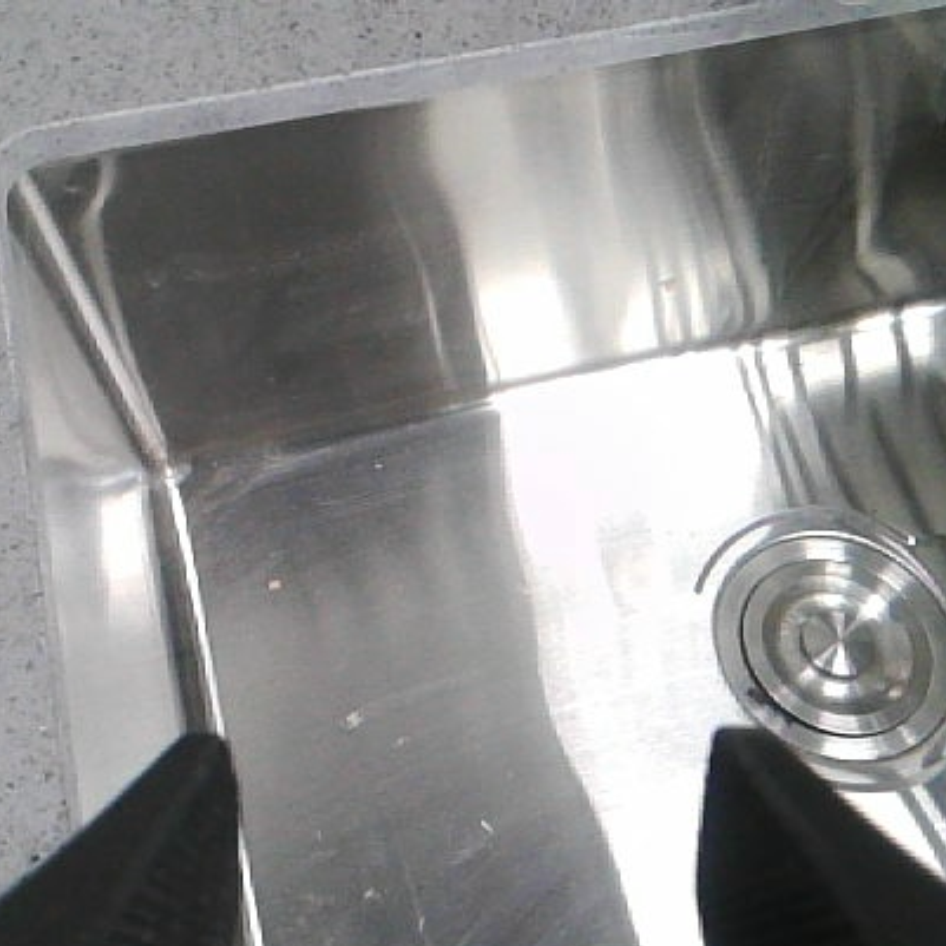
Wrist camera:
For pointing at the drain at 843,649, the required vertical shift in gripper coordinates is down.
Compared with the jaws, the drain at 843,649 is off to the right.
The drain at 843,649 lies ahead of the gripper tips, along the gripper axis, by 36.2 centimeters.
